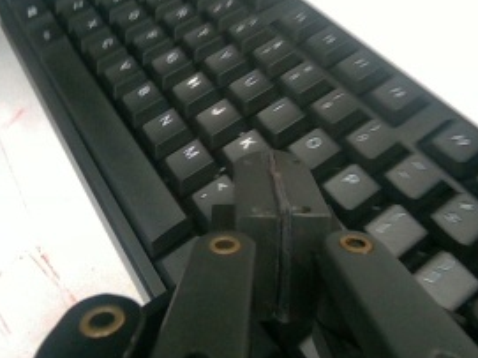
Q: Say someone nudges the space bar straight away from the middle of the picture. Would it slide right or left?
A: Left.
Q: If you pull the space bar toward the centre of the photo, on which side of it are you, left or right?
A: Right.
